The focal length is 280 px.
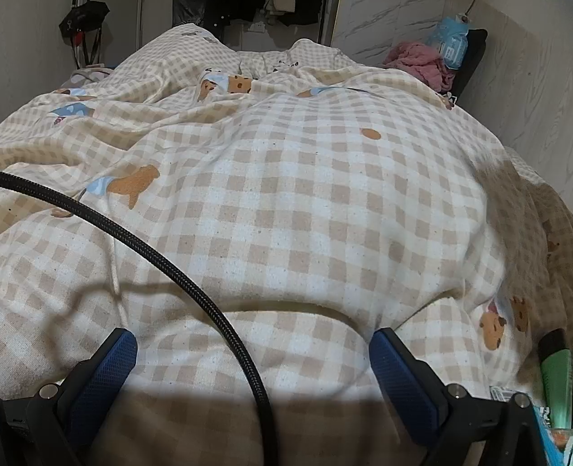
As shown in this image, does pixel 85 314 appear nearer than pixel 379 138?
Yes

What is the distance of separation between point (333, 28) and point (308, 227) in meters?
1.92

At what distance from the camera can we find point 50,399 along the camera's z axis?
0.04 m

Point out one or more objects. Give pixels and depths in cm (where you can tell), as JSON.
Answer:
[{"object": "pink cloth", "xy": [421, 62], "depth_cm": 102.0}, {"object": "green marker", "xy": [555, 385]}, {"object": "black braided cable", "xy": [114, 225]}, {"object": "blue bag", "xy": [452, 42]}]

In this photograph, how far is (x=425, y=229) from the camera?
115 mm

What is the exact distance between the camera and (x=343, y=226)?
0.10 meters

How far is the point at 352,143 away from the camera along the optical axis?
0.435ft

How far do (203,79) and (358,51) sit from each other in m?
1.72

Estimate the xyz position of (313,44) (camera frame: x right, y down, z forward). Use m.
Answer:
(0.090, -0.508, 0.625)

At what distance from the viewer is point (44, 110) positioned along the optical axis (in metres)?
0.20

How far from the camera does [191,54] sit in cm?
39.1

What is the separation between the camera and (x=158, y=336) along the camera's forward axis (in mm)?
90

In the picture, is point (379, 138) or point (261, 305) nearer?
point (261, 305)

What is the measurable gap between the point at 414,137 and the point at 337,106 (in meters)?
0.06

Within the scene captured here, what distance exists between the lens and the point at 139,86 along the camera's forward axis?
326 millimetres

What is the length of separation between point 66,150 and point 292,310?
20.8 centimetres

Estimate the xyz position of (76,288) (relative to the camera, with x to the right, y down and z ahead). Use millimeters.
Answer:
(-83, 21, 85)

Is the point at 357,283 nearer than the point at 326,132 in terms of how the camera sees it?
Yes
